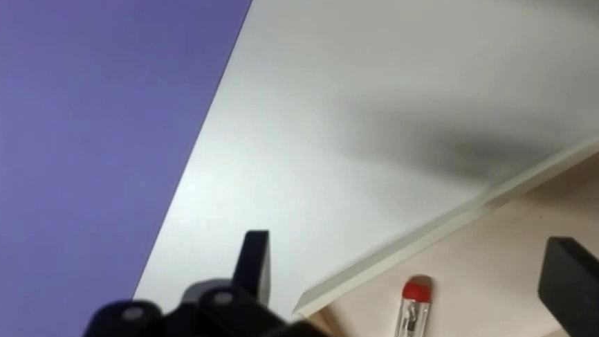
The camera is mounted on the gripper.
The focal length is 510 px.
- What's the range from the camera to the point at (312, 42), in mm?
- 284 millimeters
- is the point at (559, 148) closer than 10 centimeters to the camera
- no
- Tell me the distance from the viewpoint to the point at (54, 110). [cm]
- 30.9 centimeters
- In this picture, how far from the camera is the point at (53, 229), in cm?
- 31.8 centimeters
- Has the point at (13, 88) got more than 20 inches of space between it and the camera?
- no
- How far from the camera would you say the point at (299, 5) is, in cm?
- 28.3 centimeters
